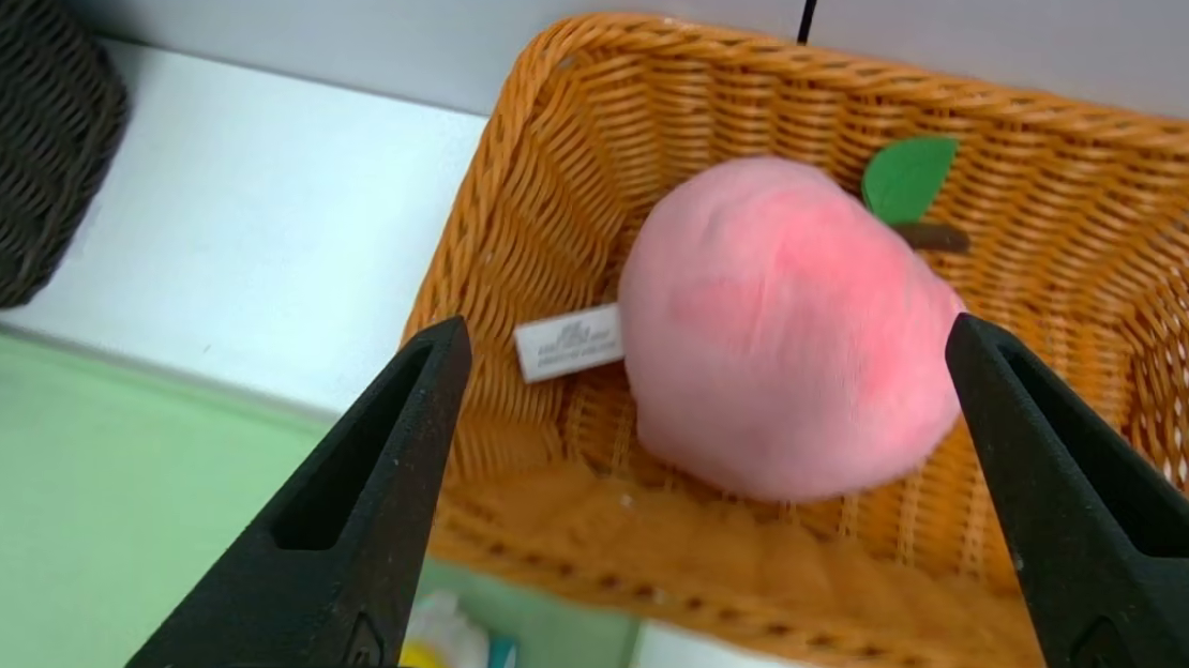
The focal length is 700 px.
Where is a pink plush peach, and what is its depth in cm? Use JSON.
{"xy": [780, 331], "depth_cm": 20.6}
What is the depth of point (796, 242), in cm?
20.8
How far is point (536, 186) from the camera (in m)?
0.259
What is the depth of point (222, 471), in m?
0.301
